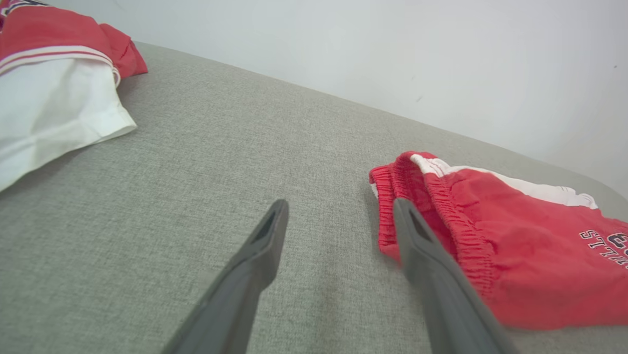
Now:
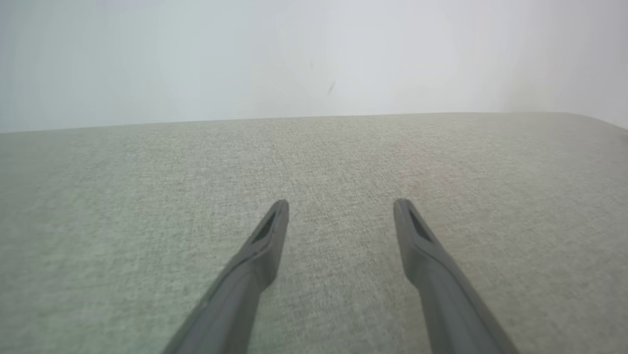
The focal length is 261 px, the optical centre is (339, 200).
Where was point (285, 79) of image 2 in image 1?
[378, 107]
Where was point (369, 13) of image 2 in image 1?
[452, 85]
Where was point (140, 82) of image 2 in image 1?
[289, 78]
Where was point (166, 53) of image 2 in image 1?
[314, 66]
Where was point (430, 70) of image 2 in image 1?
[481, 136]
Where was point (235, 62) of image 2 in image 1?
[352, 86]
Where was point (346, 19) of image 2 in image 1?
[435, 83]
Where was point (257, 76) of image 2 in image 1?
[361, 99]
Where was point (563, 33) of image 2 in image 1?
[596, 143]
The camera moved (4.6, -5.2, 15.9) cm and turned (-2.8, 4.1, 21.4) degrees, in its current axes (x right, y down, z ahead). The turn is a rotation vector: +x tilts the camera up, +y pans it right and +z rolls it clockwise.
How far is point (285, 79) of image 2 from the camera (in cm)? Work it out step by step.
Same point in image 1: (378, 107)
Lens distortion: small
Without the rotation = (378, 107) rotated by (2.8, -4.1, -21.4) degrees = (321, 88)
Shift in x = 321 - 285 = 36 px
Pixels from centre = 321 - 339 = -18 px
Depth = (focal length * move right - pixels from centre * move ahead) / shift = (261 * 4.6 - (-18) * 15.9) / 36 = (1200.6 - (-286.2)) / 36 = 1486.8 / 36 = 41.3 cm
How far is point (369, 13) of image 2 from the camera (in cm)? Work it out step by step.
Same point in image 1: (452, 85)
Lens distortion: small
Without the rotation = (452, 85) rotated by (2.8, -4.1, -21.4) degrees = (382, 42)
Shift in y = 42 - 13 = 29 px
Pixels from centre = 42 - 200 = -158 px
Depth = (focal length * move down - pixels from centre * move ahead) / shift = (261 * (-5.2) - (-158) * 15.9) / 29 = (-1357.2 - (-2512.2)) / 29 = 1155 / 29 = 39.8 cm
